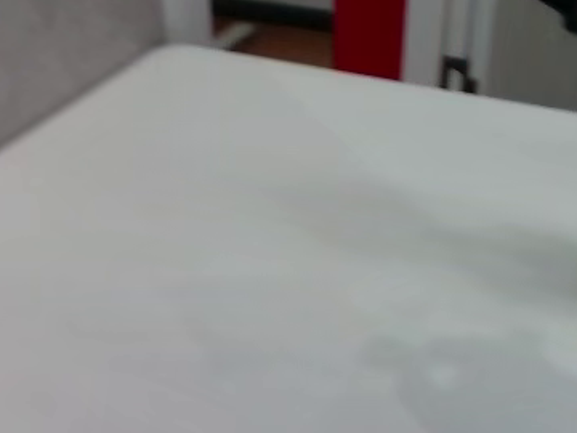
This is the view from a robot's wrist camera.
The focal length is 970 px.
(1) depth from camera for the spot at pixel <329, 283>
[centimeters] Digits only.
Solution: 54.6
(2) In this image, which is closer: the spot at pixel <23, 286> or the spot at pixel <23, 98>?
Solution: spot at pixel <23, 286>
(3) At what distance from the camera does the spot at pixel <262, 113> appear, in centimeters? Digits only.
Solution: 73.4
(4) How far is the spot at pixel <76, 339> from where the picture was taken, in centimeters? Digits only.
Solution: 51.3
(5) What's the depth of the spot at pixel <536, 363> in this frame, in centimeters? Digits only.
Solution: 48.3
